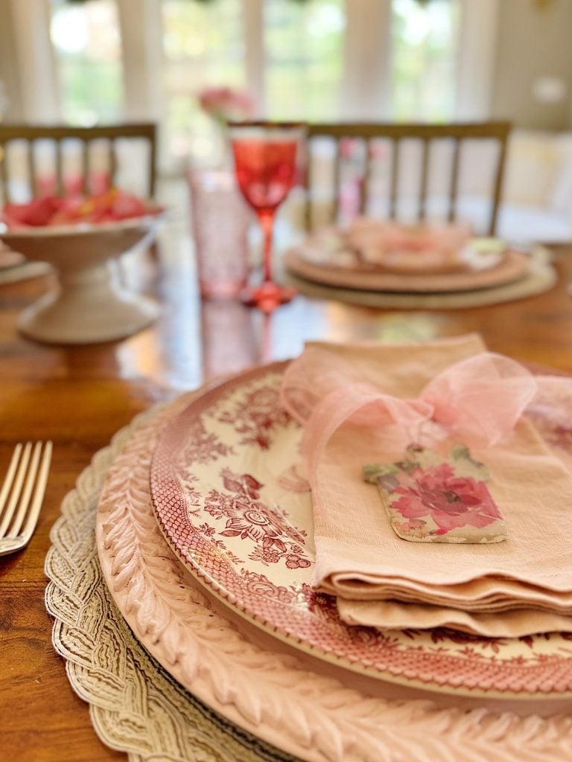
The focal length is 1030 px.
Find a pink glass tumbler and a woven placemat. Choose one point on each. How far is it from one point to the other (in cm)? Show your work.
Pink glass tumbler: at (220, 233), depth ≈ 120.0 cm
Woven placemat: at (442, 299), depth ≈ 118.7 cm
Offset across the image ≈ 26.9 cm
Depth offset = 120.0 - 118.7 = 1.3 cm
Total distance = √(offset across the image² + depth offset²) = √(26.9² + 1.3²) = 26.9 cm
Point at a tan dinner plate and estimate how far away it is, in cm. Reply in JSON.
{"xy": [410, 282], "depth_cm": 120.2}
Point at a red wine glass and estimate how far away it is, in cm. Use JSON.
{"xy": [266, 190], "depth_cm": 115.5}
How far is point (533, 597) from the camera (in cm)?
66.4
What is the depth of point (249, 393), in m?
0.885
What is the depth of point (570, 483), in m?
0.753
